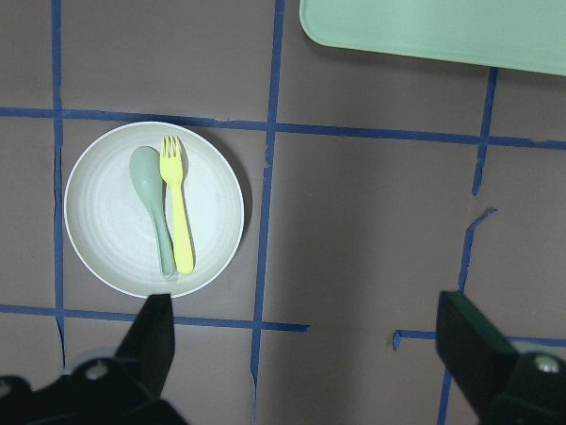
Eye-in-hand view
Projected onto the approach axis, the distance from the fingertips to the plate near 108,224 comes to 0.340 m.
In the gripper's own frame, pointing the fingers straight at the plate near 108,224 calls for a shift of 0.209 m left and 0.065 m down.
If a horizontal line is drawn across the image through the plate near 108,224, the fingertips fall below it.
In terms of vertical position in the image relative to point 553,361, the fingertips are further up.
